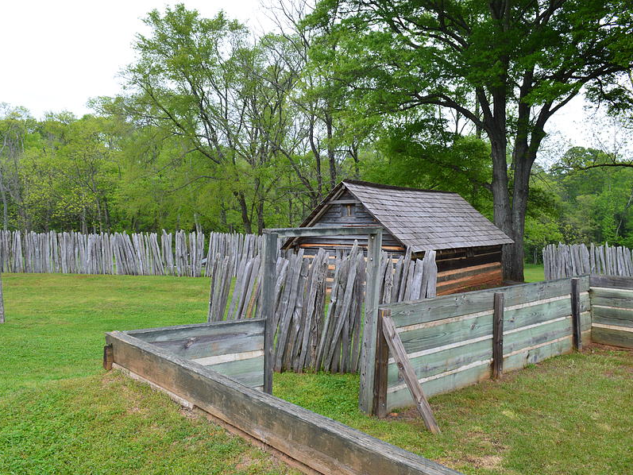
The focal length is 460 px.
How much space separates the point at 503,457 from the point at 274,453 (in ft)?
8.92

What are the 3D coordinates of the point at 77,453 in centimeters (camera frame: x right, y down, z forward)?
(-137, 124, 258)

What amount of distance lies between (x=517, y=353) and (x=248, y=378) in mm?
4288

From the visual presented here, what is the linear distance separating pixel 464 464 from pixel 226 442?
241 cm

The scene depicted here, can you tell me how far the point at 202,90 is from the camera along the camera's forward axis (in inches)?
1129

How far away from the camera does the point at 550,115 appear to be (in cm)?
1845

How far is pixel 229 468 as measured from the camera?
2.38 m

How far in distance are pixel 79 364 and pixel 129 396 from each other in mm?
3972

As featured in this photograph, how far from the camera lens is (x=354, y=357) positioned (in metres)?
6.58

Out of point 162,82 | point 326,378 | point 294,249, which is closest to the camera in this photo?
point 326,378

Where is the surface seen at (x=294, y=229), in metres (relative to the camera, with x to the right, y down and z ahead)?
(-0.24, -0.08, 4.89)

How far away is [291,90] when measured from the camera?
2722 centimetres

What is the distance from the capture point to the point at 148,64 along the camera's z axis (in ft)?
89.3

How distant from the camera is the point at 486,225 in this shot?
17.7m

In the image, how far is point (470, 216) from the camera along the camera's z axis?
57.7ft

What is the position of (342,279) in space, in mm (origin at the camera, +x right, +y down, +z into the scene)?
(375, 611, 6595)

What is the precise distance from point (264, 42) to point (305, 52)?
108 inches

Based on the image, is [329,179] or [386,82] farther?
[329,179]

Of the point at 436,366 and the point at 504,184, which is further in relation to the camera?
the point at 504,184

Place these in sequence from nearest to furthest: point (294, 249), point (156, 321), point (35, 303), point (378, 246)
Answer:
point (378, 246) < point (156, 321) < point (35, 303) < point (294, 249)

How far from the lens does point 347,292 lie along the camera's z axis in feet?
21.3

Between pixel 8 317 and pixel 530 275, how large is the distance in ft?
83.9
